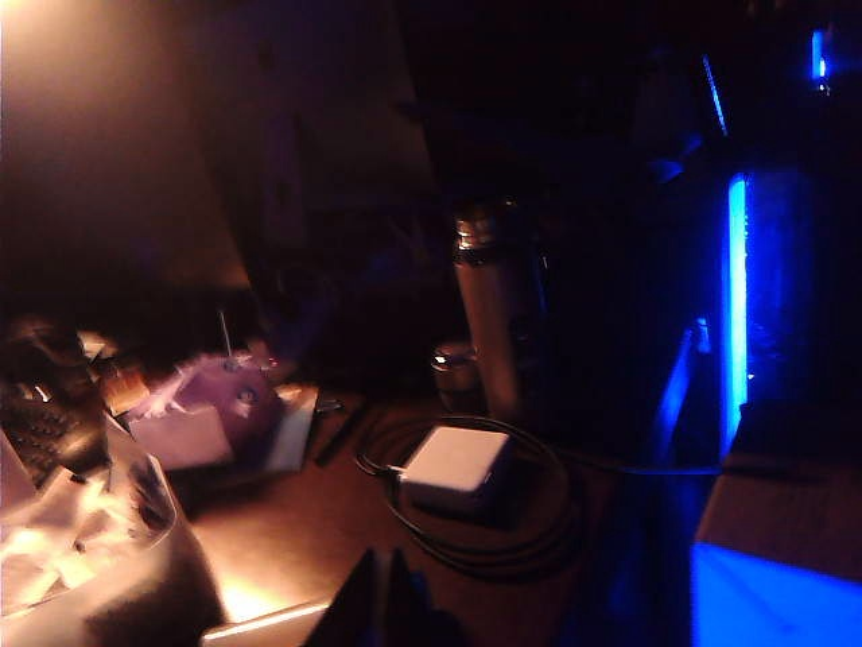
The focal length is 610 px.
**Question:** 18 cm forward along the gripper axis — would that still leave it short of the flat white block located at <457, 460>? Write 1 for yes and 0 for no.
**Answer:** 1

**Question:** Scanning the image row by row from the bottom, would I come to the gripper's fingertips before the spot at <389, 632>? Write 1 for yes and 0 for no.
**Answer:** 0.

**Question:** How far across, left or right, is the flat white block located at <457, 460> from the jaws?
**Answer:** The sideways correction needed to align the end effector with the flat white block located at <457, 460> is 18 mm to the right.

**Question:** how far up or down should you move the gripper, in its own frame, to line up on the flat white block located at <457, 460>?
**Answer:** The gripper's vertical error to the flat white block located at <457, 460>, expressed in its own frame, is 299 mm down.

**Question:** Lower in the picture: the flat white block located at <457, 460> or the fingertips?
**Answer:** The fingertips are lower in the picture.

